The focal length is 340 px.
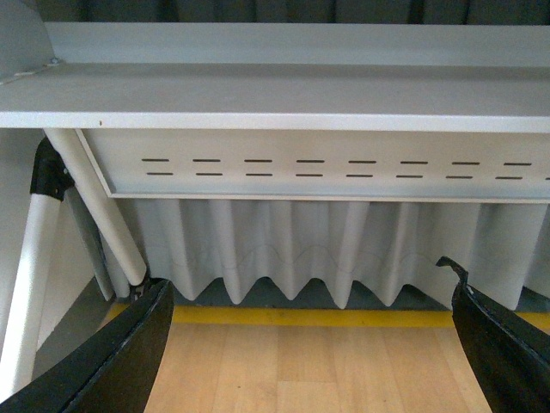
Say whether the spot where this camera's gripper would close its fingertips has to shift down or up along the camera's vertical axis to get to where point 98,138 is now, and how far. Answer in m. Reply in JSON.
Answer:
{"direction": "up", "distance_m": 0.137}

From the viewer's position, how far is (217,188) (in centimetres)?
63.6

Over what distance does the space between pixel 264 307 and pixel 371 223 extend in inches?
12.82

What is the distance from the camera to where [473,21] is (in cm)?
55.7

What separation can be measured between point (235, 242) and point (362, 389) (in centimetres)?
38.5

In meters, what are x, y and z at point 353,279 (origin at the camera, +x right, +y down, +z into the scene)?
(0.194, 0.166, 0.844)

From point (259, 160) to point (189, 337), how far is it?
1.453 feet

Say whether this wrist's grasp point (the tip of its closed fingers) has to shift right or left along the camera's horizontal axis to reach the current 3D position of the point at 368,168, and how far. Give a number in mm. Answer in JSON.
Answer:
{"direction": "right", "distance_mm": 149}

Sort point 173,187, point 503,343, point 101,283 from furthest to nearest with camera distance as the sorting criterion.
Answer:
point 101,283 > point 173,187 > point 503,343

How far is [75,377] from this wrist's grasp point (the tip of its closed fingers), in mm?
61

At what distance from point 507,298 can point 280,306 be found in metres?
0.50

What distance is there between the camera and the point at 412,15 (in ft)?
1.83

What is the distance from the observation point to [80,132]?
50.3 centimetres

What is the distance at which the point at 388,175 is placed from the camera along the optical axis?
58.9 centimetres

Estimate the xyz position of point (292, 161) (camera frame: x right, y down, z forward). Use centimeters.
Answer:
(3.0, -8.4, 57.8)

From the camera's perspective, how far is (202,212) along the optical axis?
746 millimetres

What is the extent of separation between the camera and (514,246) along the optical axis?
688mm

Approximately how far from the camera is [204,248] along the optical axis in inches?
31.61

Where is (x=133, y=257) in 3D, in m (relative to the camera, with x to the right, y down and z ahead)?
(-0.284, 0.093, 0.688)

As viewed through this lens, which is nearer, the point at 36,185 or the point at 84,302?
the point at 36,185

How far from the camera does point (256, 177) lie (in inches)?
24.08

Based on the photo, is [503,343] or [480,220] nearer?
[503,343]

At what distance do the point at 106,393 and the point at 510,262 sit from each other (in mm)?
828

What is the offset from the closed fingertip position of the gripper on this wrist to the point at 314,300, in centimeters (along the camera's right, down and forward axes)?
(9.0, 19.8, 74.3)

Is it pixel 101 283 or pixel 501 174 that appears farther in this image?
pixel 101 283

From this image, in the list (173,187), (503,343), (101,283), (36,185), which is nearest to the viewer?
(503,343)

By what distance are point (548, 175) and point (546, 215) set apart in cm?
14.7
